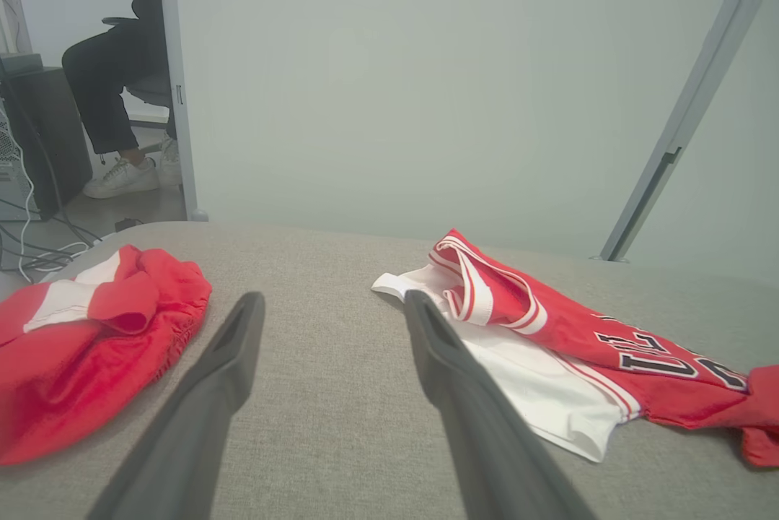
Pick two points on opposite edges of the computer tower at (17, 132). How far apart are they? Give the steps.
Actual size ≈ 45.1 cm
Endpoints: (0, 81), (47, 218)
Size in the image = √((47 − 0)² + (218 − 81)²) = 145 px
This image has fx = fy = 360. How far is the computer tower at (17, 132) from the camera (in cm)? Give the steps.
Depth = focal length × actual size ÷ size in the image = 360 × 45.1 ÷ 145 = 112.0 cm
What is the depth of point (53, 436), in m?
0.20
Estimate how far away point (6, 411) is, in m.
0.18
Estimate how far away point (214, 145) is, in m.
0.77
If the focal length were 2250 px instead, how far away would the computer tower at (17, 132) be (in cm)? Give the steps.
Depth = focal length × actual size ÷ size in the image = 2250 × 45.1 ÷ 145 = 699.8 cm
